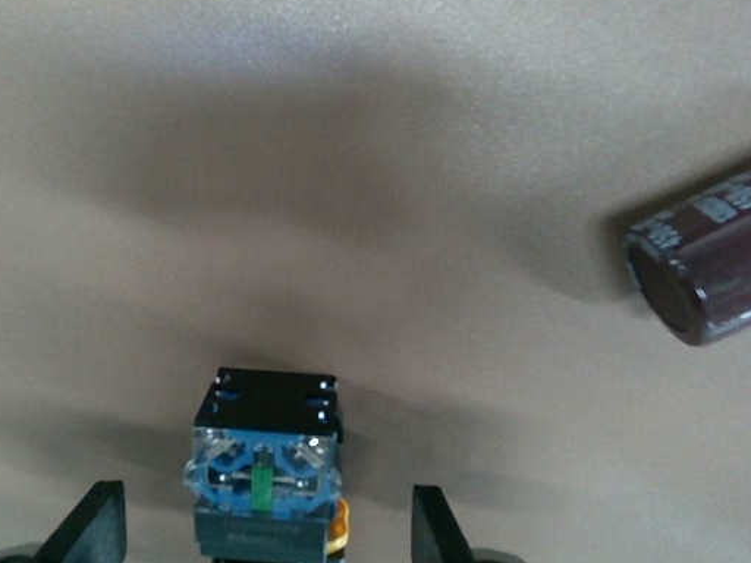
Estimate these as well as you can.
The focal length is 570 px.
Suppose the picture is mirrored left-to-right. Is the brown cylinder at pixel x=710, y=267 then to the left or right of the red button at pixel x=264, y=490?
left
Suppose the red button at pixel x=264, y=490 gets towed away from the brown cylinder at pixel x=710, y=267. Which side of the red button at pixel x=264, y=490 is at the front, left or right?
left
